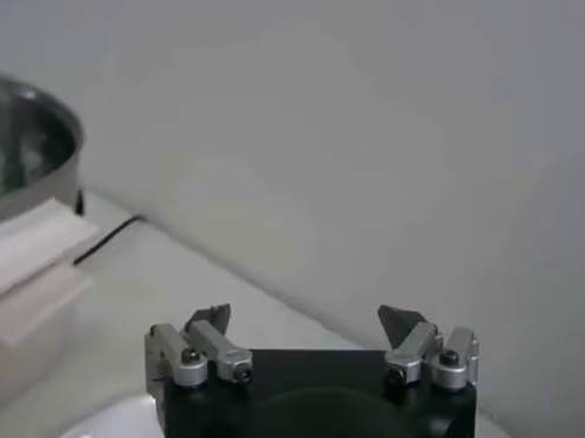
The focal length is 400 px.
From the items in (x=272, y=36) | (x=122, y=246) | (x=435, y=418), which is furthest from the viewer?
(x=122, y=246)

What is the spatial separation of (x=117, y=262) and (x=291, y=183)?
253 millimetres

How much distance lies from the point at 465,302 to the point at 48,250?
417mm

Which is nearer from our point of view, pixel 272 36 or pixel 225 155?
pixel 272 36

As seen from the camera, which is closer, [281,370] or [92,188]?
[281,370]

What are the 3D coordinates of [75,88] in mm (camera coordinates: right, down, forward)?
(-315, -189, 567)

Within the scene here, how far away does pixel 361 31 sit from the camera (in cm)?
39.8

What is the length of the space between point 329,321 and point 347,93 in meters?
0.298

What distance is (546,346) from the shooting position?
1.423 ft

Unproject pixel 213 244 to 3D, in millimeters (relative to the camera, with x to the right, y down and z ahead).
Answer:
(-116, 38, 577)

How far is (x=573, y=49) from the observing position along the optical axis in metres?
0.336

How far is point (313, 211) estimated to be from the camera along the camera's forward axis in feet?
1.618

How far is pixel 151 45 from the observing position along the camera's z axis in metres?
0.499

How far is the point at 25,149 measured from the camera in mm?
388

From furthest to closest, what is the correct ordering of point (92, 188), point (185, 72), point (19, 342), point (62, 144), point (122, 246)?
point (92, 188), point (122, 246), point (185, 72), point (62, 144), point (19, 342)

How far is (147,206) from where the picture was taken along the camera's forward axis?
1.975 ft

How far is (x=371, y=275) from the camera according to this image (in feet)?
1.614

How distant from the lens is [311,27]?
41.5cm

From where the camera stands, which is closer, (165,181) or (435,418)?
(435,418)

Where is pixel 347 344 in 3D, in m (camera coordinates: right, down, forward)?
(0.072, 0.165, 0.518)

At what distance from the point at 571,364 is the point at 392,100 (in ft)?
1.137

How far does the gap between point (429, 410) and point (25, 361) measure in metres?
0.338

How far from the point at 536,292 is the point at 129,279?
1.558 ft
